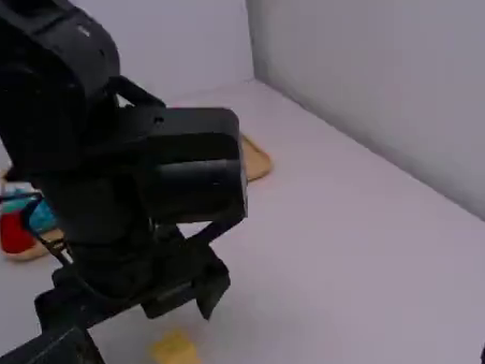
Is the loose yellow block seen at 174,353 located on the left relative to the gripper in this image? yes
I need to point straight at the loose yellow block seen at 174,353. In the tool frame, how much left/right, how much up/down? Move the gripper 9.8 cm left and 21.7 cm down.
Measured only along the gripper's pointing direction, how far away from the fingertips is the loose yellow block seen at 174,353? About 20.0 cm, forward only.
